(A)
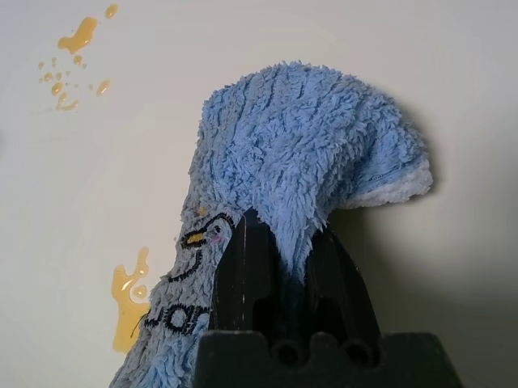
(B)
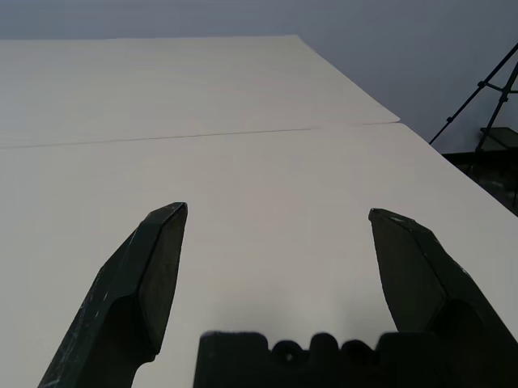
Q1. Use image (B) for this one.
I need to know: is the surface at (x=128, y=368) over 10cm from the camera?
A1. no

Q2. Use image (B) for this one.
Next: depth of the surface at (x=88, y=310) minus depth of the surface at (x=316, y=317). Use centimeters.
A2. -11.2cm

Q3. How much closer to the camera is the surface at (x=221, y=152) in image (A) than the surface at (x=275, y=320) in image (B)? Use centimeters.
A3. 5.7cm

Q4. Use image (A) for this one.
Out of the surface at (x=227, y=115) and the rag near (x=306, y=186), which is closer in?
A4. the rag near (x=306, y=186)

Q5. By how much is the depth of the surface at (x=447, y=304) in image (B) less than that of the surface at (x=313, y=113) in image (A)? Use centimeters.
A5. 3.4cm

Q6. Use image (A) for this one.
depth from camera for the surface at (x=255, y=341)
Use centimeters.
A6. 6.2cm

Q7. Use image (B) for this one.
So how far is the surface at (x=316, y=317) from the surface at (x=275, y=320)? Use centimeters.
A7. 2.3cm

